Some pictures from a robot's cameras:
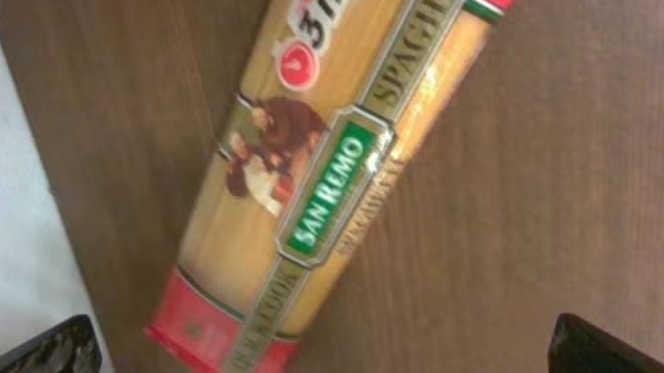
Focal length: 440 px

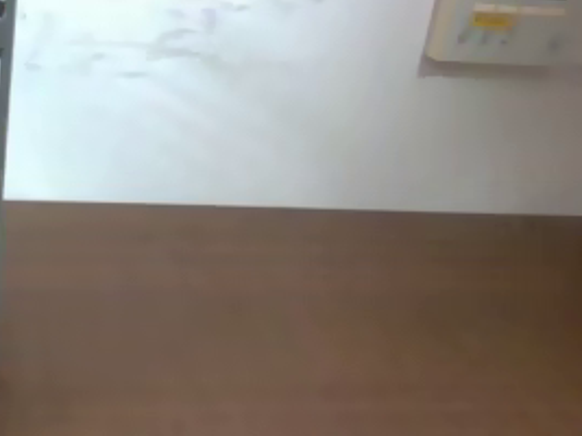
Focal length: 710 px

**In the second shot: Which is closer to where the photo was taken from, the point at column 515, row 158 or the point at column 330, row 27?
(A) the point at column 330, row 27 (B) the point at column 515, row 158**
(A) the point at column 330, row 27

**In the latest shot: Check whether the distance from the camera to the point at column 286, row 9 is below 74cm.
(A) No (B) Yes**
(B) Yes

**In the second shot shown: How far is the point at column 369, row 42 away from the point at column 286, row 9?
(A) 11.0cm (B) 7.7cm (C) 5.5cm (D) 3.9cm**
(B) 7.7cm

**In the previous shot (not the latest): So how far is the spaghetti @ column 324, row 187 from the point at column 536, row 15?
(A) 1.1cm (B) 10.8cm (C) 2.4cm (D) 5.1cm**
(B) 10.8cm

